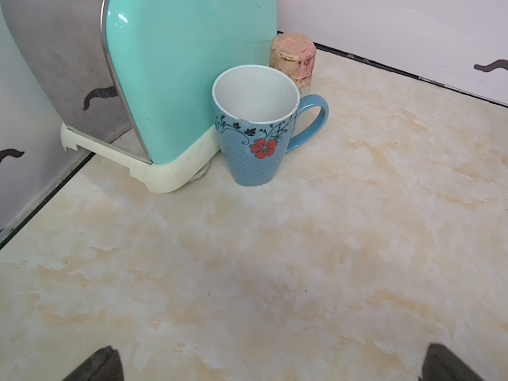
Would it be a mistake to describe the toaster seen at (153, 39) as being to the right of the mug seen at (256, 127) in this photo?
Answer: yes
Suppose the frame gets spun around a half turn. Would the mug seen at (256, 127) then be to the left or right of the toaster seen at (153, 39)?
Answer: left
